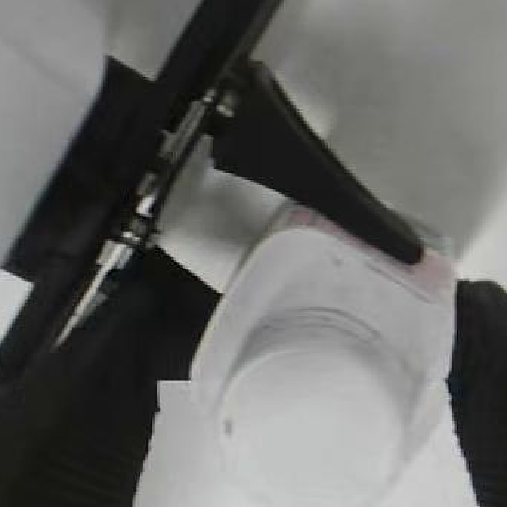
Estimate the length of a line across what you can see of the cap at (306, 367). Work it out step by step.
Real size ≈ 5.9 cm
Edges: (206, 335), (442, 411)
Apparent size = √((442 - 206)² + (411 - 335)²) = 248 px
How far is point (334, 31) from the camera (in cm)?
25.5
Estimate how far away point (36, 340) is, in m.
0.206
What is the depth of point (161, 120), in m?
0.179
